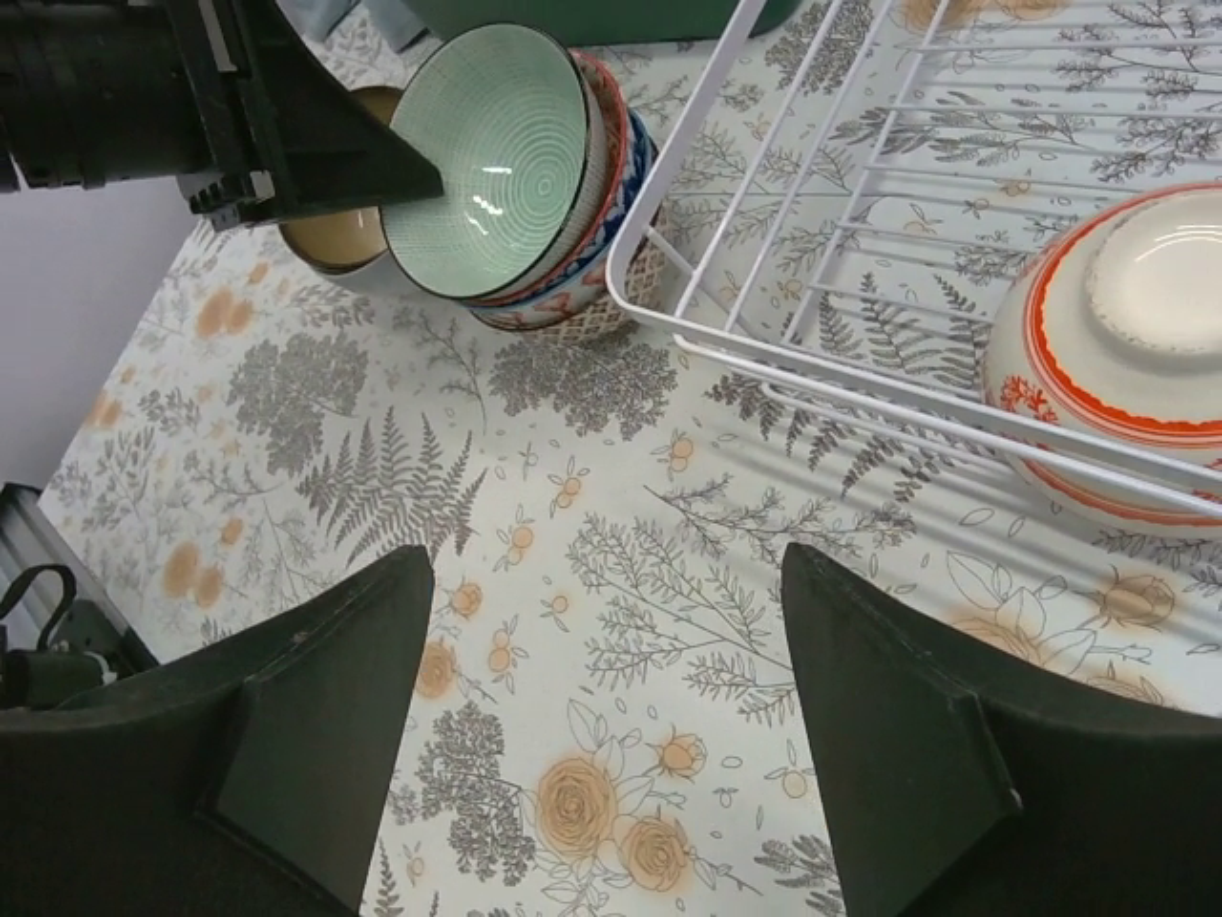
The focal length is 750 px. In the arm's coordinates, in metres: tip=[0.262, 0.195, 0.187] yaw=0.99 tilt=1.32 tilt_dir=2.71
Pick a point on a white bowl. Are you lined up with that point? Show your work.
White bowl: pixel (1104, 344)
Spot straight below the gripper: (832, 672)
Error right in the picture ≈ 0.104 m
Error up in the picture ≈ 0.072 m
Picture right, in the arm's axes = (cos(yaw), sin(yaw)) = (cos(0.99), sin(0.99)) = (0.549, 0.836)
Picture up, in the arm's axes = (-sin(yaw), cos(yaw)) = (-0.836, 0.549)
Move = error right × picture right + error up × picture up = 0.104 × (0.549, 0.836) + 0.072 × (-0.836, 0.549) = (-0.003, 0.126) m
Target = tip + move = (0.262, 0.195) + (-0.003, 0.126) = (0.259, 0.321) m
Length of the move = √((-0.003)² + 0.126²) = 0.126 m
Lined up (within 0.02 m)? 0.126 ≥ 0.02, so no
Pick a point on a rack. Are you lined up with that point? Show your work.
Rack: pixel (961, 128)
Spot straight below the gripper: (832, 672)
Error right in the picture ≈ 0.086 m
Error up in the picture ≈ 0.228 m
Picture right, in the arm's axes = (cos(yaw), sin(yaw)) = (cos(0.99), sin(0.99)) = (0.549, 0.836)
Picture up, in the arm's axes = (-sin(yaw), cos(yaw)) = (-0.836, 0.549)
Move = error right × picture right + error up × picture up = 0.086 × (0.549, 0.836) + 0.228 × (-0.836, 0.549) = (-0.143, 0.197) m
Target = tip + move = (0.262, 0.195) + (-0.143, 0.197) = (0.119, 0.392) m
Length of the move = √((-0.143)² + 0.197²) = 0.243 m
Lined up (within 0.02 m)? 0.243 ≥ 0.02, so no
